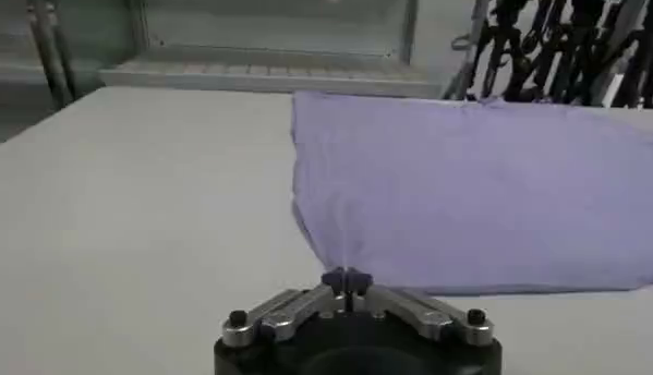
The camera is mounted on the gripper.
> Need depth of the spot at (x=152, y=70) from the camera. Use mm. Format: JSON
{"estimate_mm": 948}
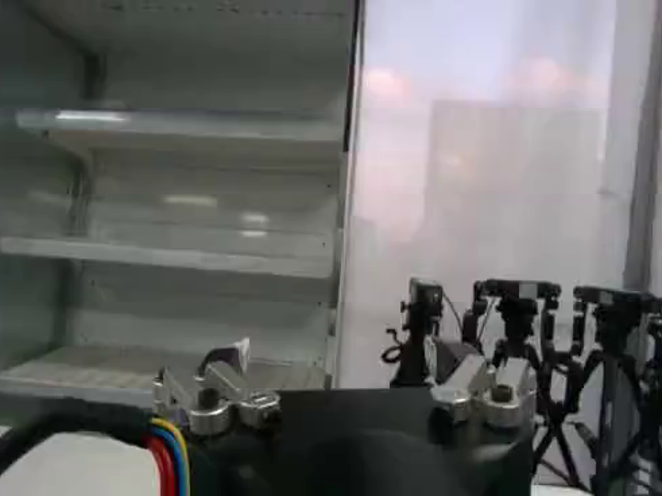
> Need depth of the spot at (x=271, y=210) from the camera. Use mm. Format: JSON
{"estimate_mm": 1513}
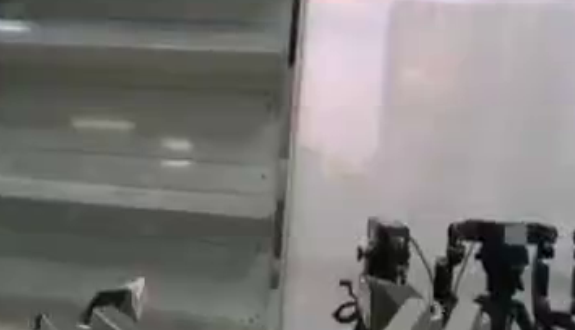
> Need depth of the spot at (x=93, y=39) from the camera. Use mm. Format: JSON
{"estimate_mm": 1169}
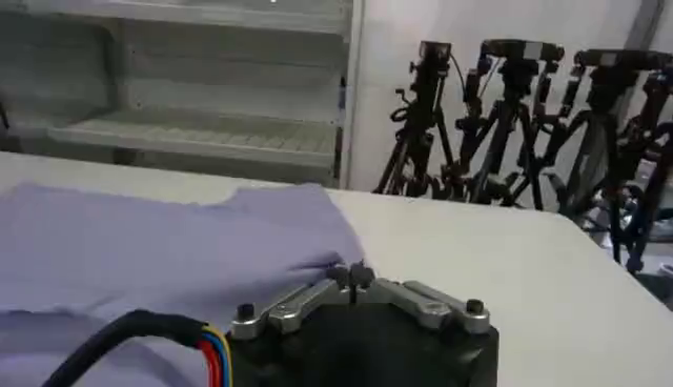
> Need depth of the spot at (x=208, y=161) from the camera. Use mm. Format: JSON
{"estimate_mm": 1385}
